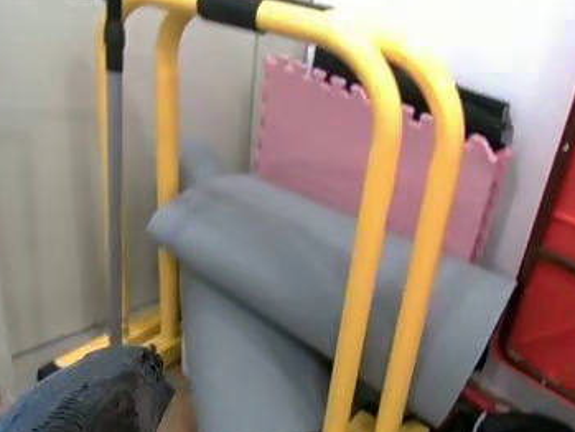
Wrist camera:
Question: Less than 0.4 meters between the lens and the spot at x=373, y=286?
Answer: No.

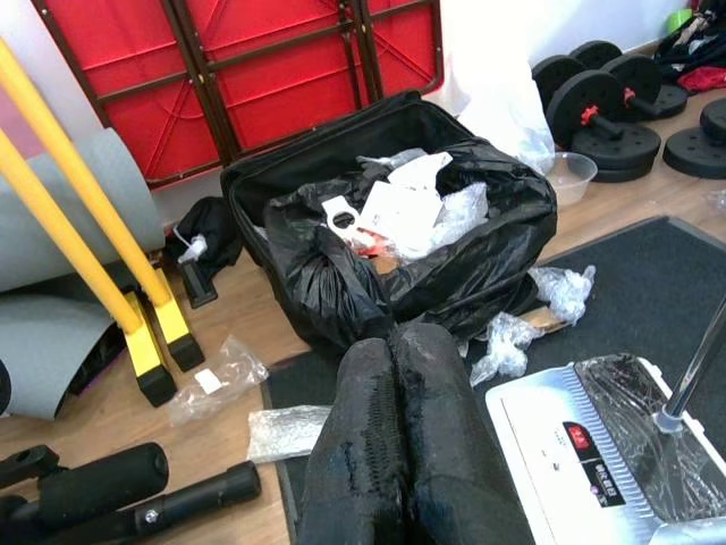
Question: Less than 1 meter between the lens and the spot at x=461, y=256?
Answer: Yes.

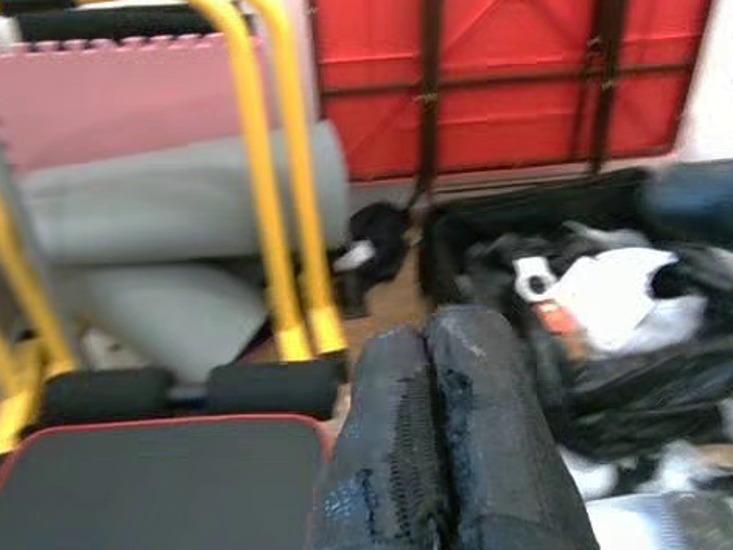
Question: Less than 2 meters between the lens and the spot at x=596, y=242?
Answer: Yes.

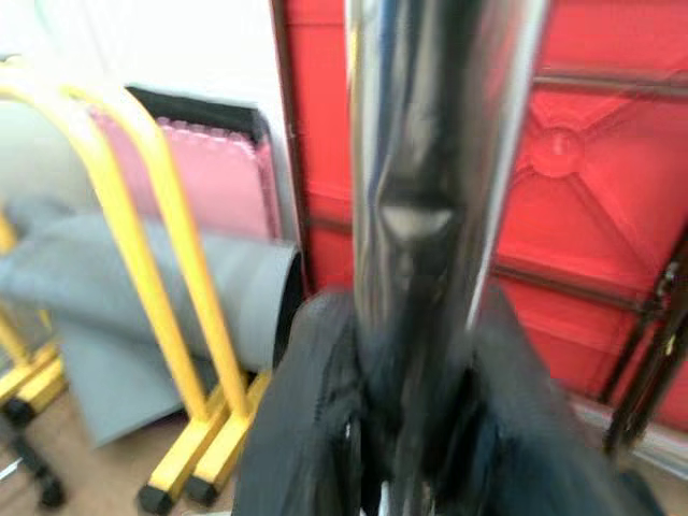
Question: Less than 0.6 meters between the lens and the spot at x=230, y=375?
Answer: No.

